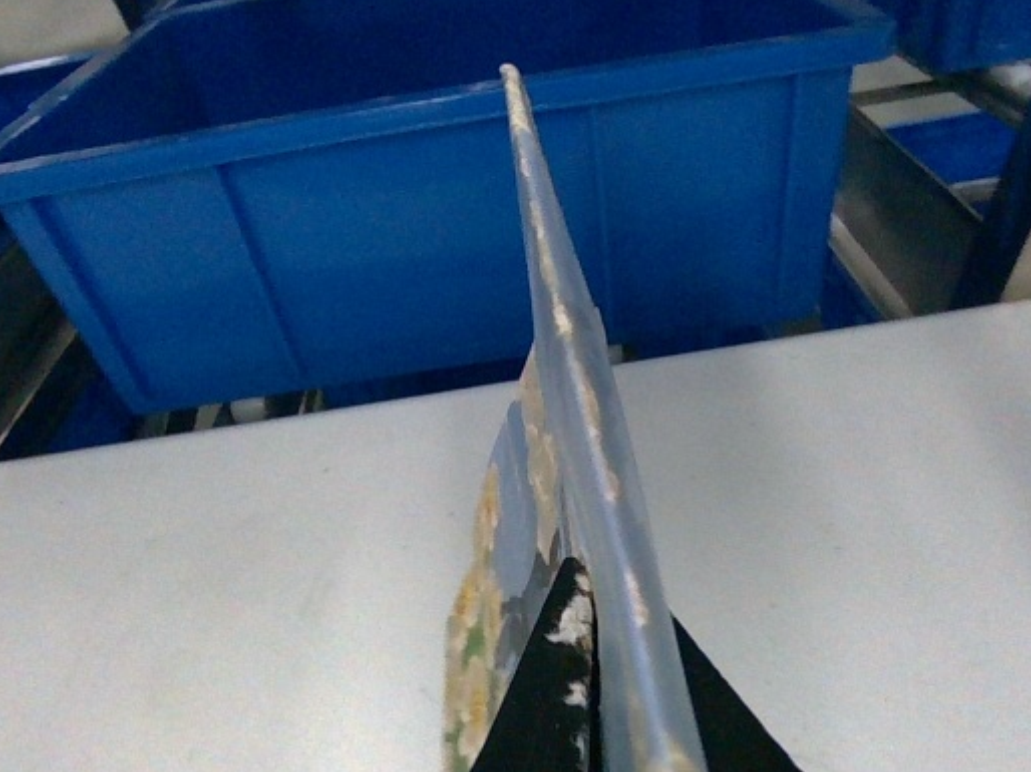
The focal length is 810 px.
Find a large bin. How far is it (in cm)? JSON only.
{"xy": [257, 203], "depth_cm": 41.8}
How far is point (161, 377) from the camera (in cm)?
49.1
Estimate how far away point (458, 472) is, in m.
0.390
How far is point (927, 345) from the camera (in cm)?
39.6
